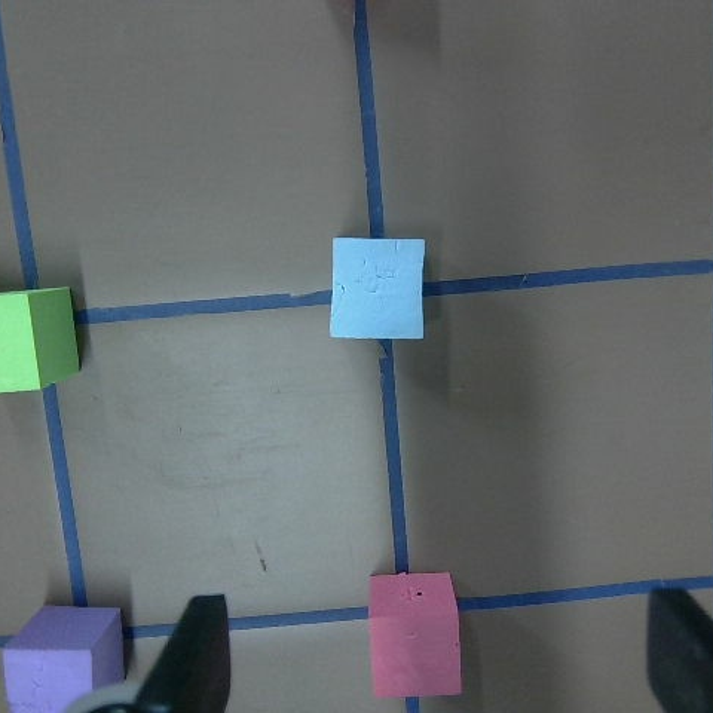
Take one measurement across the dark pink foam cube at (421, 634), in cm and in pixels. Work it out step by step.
Physical size ≈ 6.0 cm
Endpoints: (371, 636), (460, 633)
Size in the image = sqrt((460 - 371)^2 + (636 - 633)^2) = 89 px
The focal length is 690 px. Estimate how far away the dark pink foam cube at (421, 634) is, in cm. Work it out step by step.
Distance = focal length * physical size / size in the image = 690 * 6.0 / 89 = 46.5 cm
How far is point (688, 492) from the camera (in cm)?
50.7
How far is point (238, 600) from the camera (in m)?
0.513
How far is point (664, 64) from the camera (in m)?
0.461
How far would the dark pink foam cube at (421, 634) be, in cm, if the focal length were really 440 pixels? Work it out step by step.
Distance = focal length * physical size / size in the image = 440 * 6.0 / 89 = 29.7 cm
